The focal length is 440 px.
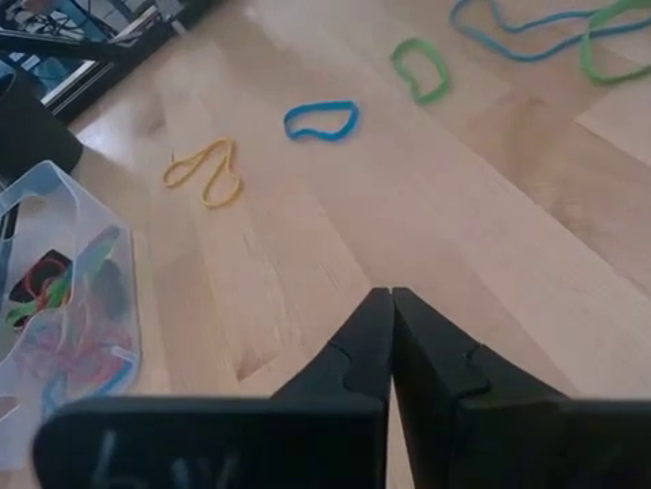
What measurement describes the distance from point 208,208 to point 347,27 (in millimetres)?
211

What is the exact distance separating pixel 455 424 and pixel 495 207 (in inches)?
7.34

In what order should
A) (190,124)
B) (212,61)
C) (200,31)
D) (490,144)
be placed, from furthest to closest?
(200,31) → (212,61) → (190,124) → (490,144)

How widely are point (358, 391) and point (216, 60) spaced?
52.8 cm

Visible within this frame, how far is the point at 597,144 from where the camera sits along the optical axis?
0.716ft

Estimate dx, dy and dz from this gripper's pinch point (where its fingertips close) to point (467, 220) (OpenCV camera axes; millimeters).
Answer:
(60, -31, 126)

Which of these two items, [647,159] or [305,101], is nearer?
[647,159]

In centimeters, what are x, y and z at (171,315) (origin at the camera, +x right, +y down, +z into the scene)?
(-10.8, 5.0, 31.5)

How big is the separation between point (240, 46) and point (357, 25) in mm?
162

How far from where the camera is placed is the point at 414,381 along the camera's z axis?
0.278ft

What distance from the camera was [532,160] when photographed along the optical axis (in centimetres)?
23.3

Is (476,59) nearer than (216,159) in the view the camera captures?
Yes

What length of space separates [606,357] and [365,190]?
16.5cm

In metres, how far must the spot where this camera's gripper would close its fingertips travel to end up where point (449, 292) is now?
0.119

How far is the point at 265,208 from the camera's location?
32.6cm

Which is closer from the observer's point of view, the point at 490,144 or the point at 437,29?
the point at 490,144

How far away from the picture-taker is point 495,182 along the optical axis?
0.779ft

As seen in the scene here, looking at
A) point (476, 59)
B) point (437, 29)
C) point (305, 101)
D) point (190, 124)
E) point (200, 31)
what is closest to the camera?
point (476, 59)

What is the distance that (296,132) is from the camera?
356 mm

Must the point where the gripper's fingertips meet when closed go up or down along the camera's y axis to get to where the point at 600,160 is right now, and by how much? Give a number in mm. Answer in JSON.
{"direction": "up", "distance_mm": 60}

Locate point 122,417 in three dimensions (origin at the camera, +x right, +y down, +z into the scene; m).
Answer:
(-0.015, 0.013, 0.034)

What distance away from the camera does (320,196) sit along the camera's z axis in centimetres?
30.3

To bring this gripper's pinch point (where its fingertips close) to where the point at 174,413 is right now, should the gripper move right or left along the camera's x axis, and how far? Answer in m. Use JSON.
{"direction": "left", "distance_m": 0.028}

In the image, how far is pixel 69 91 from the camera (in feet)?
2.166

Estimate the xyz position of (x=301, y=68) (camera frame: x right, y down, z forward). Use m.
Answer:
(-0.022, -0.163, 0.408)

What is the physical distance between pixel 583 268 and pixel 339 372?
0.169 m

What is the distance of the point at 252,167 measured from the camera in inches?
14.26
